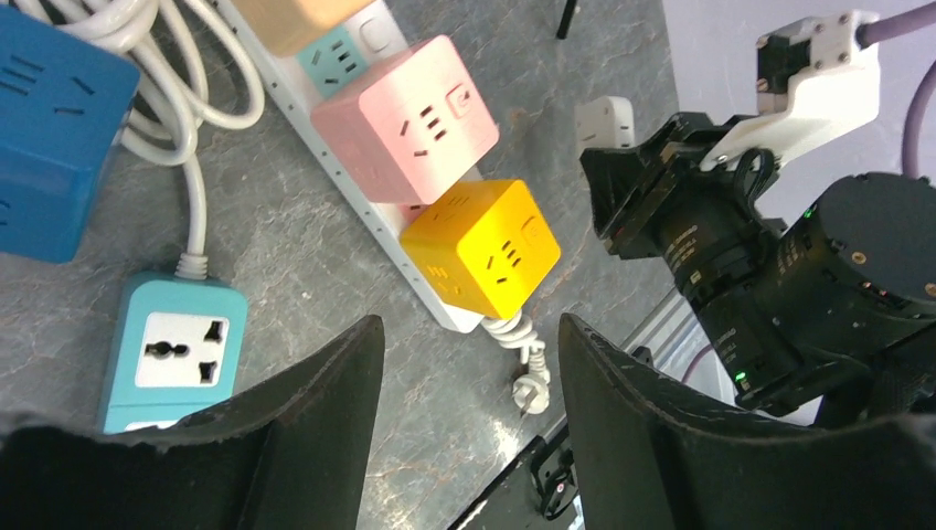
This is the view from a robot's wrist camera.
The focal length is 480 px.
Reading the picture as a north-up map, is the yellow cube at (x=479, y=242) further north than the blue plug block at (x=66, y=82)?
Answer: no
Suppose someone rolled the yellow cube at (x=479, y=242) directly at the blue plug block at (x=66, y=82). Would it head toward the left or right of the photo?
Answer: left
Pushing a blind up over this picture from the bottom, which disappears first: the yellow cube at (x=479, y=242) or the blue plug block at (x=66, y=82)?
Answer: the yellow cube
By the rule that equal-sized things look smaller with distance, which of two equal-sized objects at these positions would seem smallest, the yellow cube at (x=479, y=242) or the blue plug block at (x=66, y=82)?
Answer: the yellow cube
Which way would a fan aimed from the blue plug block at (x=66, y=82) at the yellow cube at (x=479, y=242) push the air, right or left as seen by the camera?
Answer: right
